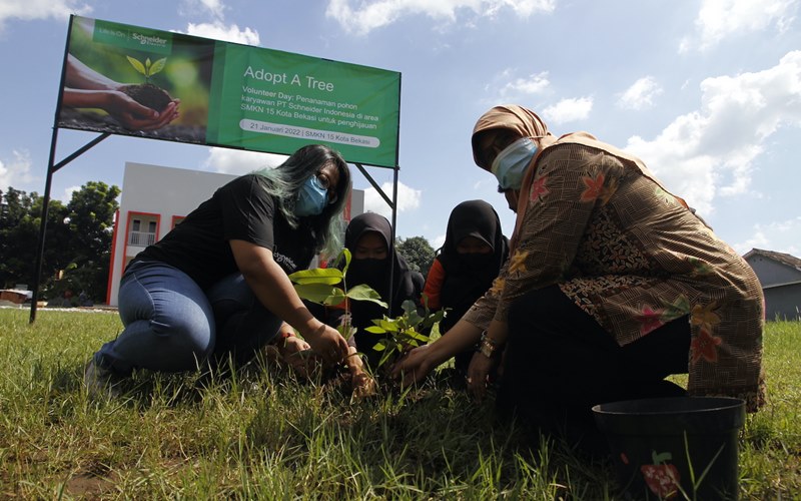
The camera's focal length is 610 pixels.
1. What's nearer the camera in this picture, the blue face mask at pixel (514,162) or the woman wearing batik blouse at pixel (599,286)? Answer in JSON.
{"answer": "woman wearing batik blouse"}
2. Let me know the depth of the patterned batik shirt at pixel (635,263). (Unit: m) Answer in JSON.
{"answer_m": 1.58}
